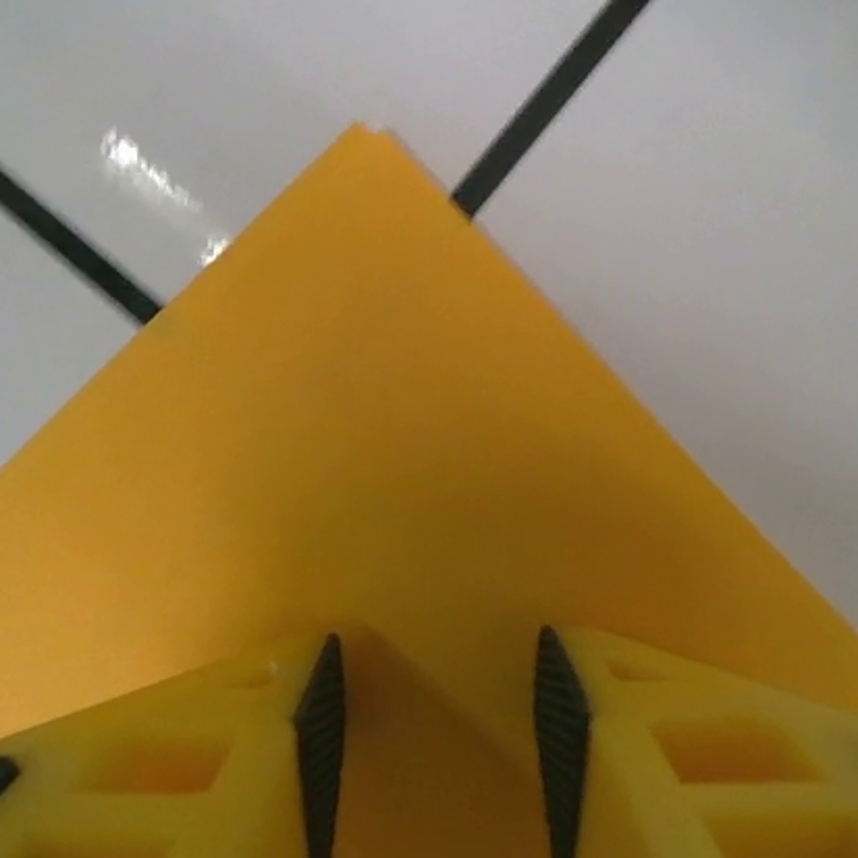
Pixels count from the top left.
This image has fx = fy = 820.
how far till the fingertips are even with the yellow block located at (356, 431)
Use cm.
1.6 cm
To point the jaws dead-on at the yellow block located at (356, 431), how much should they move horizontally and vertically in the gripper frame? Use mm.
left 10 mm, then up 23 mm
